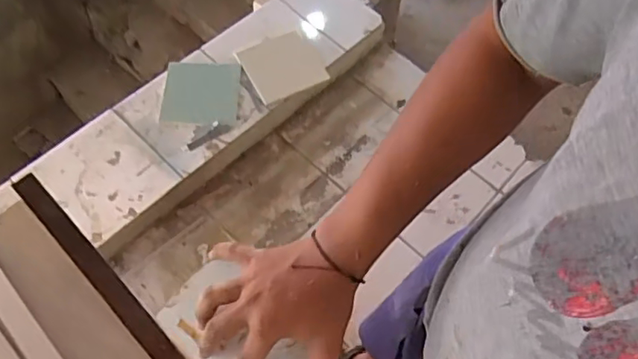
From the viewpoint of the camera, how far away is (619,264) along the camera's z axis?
0.26 metres

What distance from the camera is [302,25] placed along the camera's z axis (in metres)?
1.68

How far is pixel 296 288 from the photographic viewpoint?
44.7 cm

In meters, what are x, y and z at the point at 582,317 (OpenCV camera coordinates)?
(0.134, 0.070, 0.285)

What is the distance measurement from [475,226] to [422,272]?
191 millimetres

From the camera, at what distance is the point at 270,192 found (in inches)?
59.38

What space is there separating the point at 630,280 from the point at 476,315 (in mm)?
127

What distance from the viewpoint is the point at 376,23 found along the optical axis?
67.40 inches

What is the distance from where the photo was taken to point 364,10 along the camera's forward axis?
1742 millimetres

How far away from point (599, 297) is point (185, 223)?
1.30m

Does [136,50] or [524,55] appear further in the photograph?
[136,50]

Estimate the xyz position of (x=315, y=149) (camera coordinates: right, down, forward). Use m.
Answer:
(-0.010, -0.087, 1.612)

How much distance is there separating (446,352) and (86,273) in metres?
0.35

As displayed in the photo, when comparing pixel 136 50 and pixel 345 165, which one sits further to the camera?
pixel 136 50

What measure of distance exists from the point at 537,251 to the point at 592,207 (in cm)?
4.9

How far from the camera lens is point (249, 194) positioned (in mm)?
1503

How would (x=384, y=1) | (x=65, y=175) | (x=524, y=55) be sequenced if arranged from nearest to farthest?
(x=524, y=55) < (x=65, y=175) < (x=384, y=1)

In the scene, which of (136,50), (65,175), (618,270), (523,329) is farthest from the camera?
(136,50)

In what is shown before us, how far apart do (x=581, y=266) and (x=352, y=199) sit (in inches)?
8.30

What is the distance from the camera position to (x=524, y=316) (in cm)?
32.3

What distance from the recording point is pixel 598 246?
0.27 m

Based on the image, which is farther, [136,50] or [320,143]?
[136,50]

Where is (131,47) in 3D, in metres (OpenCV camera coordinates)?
(-0.920, -0.649, 2.748)
